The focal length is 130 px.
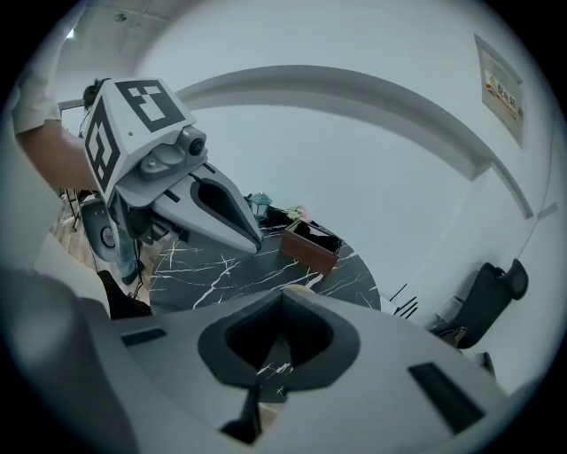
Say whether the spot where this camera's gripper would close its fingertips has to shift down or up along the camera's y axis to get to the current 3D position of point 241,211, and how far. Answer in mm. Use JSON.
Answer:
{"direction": "up", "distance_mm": 68}

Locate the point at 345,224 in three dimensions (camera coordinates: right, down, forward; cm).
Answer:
(35.1, -0.2, 70.3)

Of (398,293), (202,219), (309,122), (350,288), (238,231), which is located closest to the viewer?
(202,219)

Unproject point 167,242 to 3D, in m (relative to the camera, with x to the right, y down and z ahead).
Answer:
(-0.392, 0.059, 0.370)

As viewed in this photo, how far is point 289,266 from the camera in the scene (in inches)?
17.11

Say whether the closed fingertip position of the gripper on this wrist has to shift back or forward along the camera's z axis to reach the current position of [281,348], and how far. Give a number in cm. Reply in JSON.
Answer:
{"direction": "forward", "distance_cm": 11.1}

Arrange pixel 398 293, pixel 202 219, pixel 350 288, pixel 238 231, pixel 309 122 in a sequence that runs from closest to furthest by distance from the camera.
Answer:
pixel 202 219 → pixel 238 231 → pixel 350 288 → pixel 309 122 → pixel 398 293

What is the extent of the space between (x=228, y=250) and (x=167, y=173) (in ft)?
0.28

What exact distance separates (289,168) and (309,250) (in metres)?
0.50

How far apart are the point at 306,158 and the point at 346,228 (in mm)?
445

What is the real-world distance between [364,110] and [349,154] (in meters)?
0.24

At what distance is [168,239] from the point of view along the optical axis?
381 millimetres

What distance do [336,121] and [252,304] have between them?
78.2 cm

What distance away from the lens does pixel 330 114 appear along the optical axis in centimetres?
53.5

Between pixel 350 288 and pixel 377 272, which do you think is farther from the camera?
pixel 377 272

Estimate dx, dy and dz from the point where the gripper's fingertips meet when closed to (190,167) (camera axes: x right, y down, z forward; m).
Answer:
(-0.084, -0.110, 0.003)

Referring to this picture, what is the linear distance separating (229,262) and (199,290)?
122 millimetres

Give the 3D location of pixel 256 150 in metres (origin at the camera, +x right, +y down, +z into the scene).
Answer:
(-0.164, -0.465, 0.759)

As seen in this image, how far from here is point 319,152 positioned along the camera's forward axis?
630mm

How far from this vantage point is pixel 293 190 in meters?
0.76

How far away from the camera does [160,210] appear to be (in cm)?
7.6

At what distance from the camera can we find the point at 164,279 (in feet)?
0.87

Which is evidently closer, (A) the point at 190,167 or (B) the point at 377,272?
(A) the point at 190,167

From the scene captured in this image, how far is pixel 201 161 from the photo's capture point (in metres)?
0.12

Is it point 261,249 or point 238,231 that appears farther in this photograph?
point 261,249

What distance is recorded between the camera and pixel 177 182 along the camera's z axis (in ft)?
0.31

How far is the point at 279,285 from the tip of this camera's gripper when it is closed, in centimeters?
27.9
